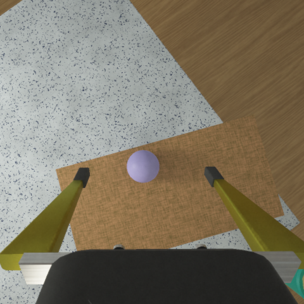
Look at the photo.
Is the gripper lined up with the ball to within 4 centimetres? Answer yes or no.
No.
